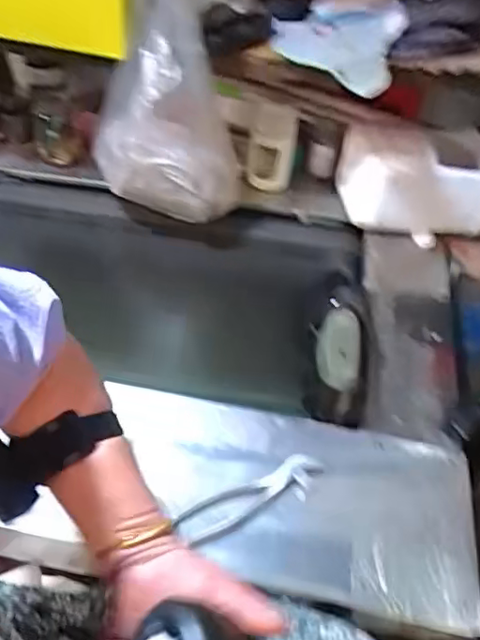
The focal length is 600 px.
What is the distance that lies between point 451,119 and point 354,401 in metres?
0.644

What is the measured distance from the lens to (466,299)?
1.142 meters

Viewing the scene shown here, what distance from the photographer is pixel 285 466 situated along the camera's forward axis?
0.694m

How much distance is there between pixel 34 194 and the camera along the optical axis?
1135mm

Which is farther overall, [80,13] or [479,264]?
[479,264]

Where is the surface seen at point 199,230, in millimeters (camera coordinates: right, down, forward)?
(-76, -152, 1095)

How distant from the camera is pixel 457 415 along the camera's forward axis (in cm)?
79.7

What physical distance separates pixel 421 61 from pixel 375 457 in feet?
1.845

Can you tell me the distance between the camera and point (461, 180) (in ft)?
3.433

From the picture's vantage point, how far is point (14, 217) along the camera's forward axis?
1125 mm

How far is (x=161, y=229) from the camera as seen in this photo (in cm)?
111.8

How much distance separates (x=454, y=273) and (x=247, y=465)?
64.7 cm

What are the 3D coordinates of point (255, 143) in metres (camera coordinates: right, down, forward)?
(0.022, -0.306, 1.135)

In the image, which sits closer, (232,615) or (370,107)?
(232,615)

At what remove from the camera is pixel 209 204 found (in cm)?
102.6

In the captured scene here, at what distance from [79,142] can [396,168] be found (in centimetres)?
59.3

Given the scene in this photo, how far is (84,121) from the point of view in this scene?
117.8 centimetres

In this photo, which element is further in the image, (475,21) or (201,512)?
(475,21)

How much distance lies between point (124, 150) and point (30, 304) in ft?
2.008

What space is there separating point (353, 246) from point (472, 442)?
0.467m

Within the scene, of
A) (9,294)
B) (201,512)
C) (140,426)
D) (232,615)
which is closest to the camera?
(232,615)

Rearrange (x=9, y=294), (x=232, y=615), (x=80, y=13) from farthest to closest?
(x=80, y=13), (x=9, y=294), (x=232, y=615)

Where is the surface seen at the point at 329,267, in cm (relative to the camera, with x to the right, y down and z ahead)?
(14.3, -7.8, 101.9)
